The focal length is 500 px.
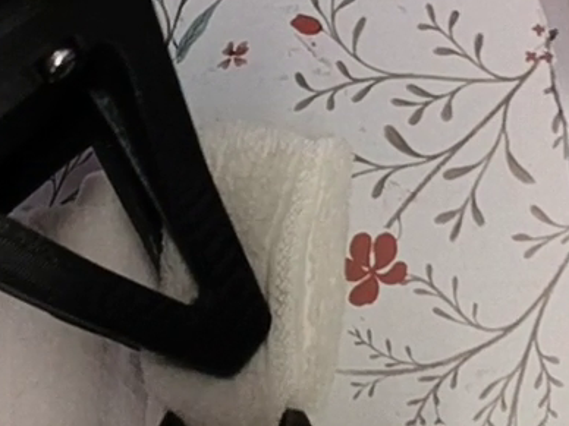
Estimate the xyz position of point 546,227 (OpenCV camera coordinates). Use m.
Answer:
(0.069, 0.005, 0.119)

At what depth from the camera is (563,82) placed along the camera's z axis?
0.13 metres

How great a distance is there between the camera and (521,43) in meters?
0.13

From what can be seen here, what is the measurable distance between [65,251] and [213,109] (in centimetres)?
8.9

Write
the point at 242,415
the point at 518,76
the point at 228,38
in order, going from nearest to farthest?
the point at 242,415 → the point at 518,76 → the point at 228,38

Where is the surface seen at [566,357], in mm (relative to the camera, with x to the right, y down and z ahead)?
(71, 37, 109)

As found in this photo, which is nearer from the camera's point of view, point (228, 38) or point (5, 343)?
point (5, 343)

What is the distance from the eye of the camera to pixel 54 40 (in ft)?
0.23

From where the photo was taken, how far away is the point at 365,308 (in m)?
0.13

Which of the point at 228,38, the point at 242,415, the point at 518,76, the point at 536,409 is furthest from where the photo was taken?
the point at 228,38

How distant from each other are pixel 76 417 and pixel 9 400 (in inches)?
0.91

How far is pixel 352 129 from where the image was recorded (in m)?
0.14

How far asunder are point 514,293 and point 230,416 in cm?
7.6

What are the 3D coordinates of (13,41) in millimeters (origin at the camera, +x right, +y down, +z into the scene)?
(-42, -26, 66)

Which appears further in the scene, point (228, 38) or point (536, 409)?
point (228, 38)

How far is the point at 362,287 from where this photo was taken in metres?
0.13

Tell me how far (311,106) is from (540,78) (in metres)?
0.07

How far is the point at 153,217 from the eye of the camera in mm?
104

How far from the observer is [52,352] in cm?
12.4

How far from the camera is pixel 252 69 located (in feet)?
0.50

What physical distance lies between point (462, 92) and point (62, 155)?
108mm

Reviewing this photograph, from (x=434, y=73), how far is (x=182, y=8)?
0.09 metres

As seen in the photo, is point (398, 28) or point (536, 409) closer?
point (536, 409)
